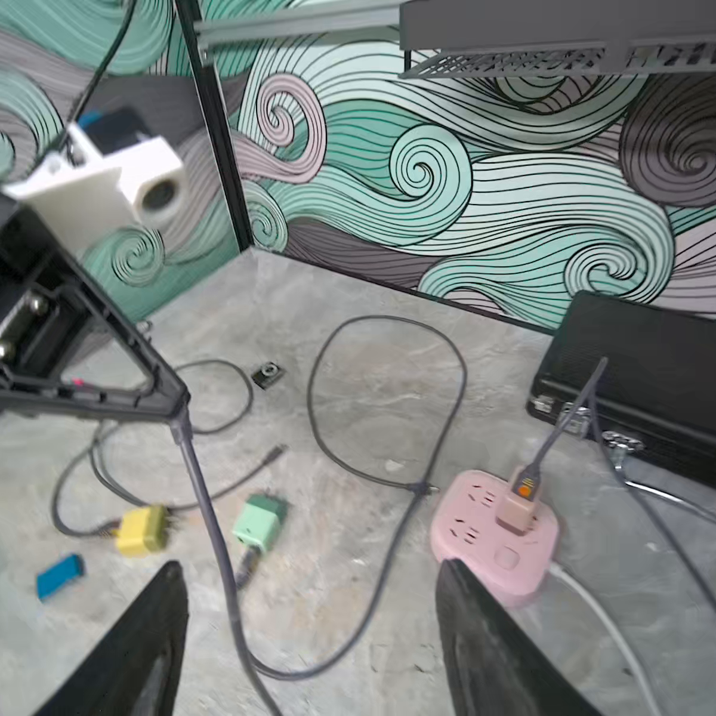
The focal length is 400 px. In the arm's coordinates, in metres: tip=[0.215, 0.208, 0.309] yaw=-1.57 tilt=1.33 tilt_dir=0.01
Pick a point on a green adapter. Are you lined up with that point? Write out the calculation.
Green adapter: at (259, 523)
Where the gripper would land if lowered straight down: below the image
Gap right in the image ~ -0.064 m
Gap up in the image ~ 0.170 m
Image right, in the arm's axes = (cos(yaw), sin(yaw)) = (cos(-1.57), sin(-1.57)) = (0.001, -1.000)
Image up, in the arm's axes = (-sin(yaw), cos(yaw)) = (1.000, 0.001)
Move = gap right * image right + gap up * image up = -0.064 * (0.001, -1.000) + 0.170 * (1.000, 0.001) = (0.170, 0.064) m
Goal = tip + move = (0.215, 0.208) + (0.170, 0.064) = (0.385, 0.272) m
Distance to move = sqrt(0.170**2 + 0.064**2) = 0.182 m
Lined up (within 0.02 m)? 0.182 >= 0.02, so no
